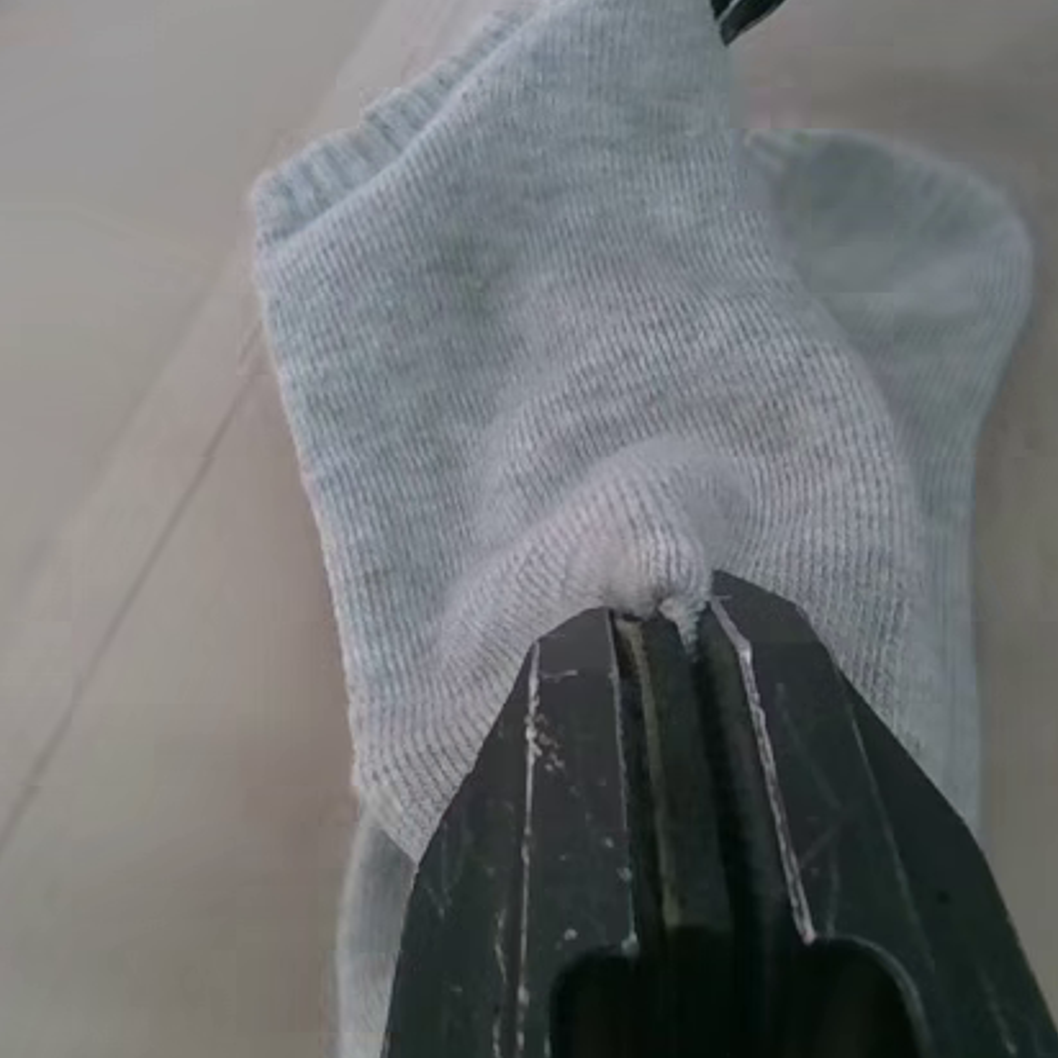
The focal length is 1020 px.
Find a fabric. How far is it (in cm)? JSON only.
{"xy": [612, 347], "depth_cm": 13.5}
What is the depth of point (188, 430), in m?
0.203
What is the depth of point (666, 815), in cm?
6.7
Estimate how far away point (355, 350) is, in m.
0.144
